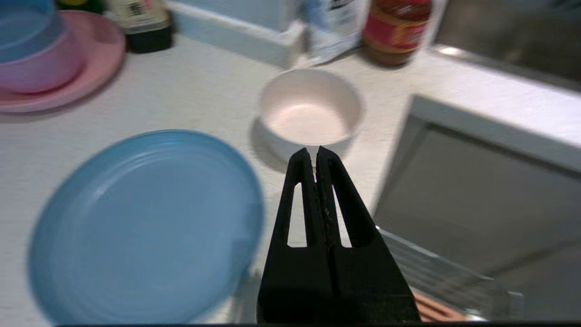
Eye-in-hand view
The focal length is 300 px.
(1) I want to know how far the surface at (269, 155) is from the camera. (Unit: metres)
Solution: about 0.339 m
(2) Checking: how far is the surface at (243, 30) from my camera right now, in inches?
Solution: about 15.9 in
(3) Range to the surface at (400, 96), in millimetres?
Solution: about 394 mm
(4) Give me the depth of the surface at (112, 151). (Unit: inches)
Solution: about 12.1 in
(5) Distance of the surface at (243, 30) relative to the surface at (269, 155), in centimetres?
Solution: about 19.1 cm
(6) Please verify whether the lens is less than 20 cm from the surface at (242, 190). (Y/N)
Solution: N
